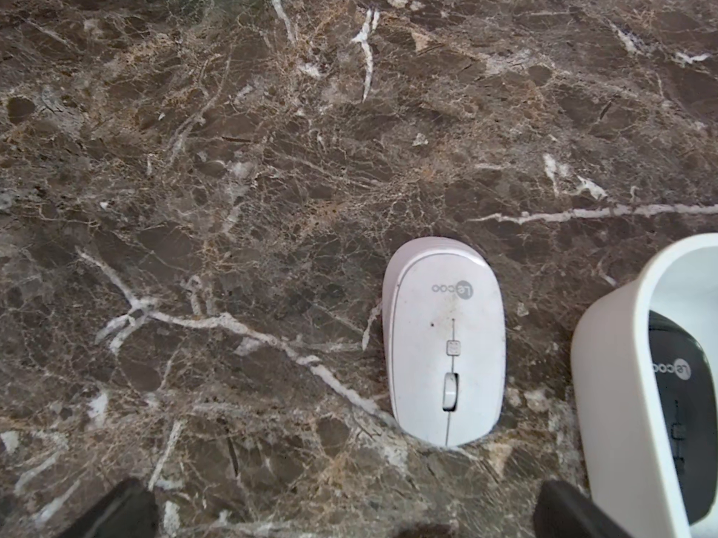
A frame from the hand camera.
Given the gripper's current pointing direction, how far ahead of the fingertips is the white mouse seen at [444, 333]? I need it in mm. Format: JSON
Answer:
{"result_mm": 94}
Report fingertip-to-black mouse seen at [679, 358] range. I need it in mm. Format: JSON
Answer:
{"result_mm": 183}
The white mouse seen at [444, 333] — left of the gripper or not? Format: JSON
Answer:
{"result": false}
